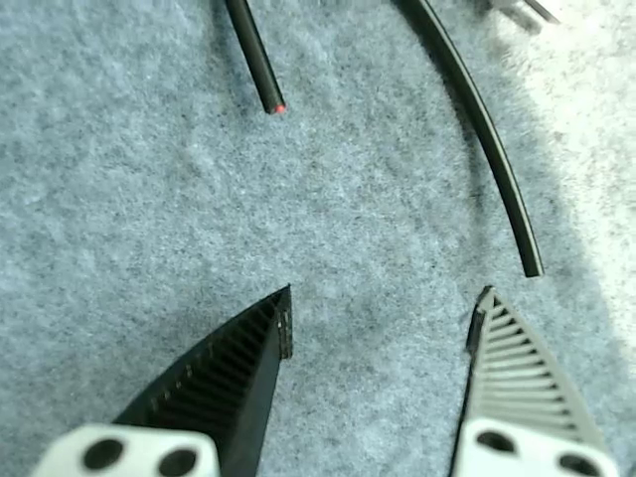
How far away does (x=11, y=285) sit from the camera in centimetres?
13.6

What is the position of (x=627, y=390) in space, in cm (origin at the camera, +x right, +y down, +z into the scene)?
(12.1, 6.0, 17.5)

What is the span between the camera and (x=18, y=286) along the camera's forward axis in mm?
137

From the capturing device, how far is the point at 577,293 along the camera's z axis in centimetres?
15.7

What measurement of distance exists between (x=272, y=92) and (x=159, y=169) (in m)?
0.04

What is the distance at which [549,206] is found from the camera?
0.14 m

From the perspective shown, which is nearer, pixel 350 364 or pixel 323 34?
pixel 323 34

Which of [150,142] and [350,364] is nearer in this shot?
[150,142]

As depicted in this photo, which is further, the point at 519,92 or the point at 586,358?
the point at 586,358

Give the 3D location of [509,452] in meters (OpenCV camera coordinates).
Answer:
(0.029, 0.033, 0.068)

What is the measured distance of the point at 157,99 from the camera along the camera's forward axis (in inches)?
4.81

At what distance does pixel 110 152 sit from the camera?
12.6 cm

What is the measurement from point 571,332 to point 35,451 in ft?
0.65

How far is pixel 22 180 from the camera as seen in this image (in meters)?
0.13

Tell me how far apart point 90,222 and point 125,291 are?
0.02 metres

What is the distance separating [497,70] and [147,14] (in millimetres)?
96

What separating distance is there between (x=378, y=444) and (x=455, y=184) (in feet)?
0.34

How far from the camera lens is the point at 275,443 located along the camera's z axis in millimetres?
168

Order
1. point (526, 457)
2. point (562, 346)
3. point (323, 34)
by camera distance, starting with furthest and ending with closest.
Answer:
1. point (562, 346)
2. point (323, 34)
3. point (526, 457)

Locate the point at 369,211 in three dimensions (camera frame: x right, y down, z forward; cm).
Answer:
(1.6, -0.8, 13.9)

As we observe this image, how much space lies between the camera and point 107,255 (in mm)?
136

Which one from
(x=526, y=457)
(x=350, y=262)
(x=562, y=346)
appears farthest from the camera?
(x=562, y=346)

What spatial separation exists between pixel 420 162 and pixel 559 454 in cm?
8.8
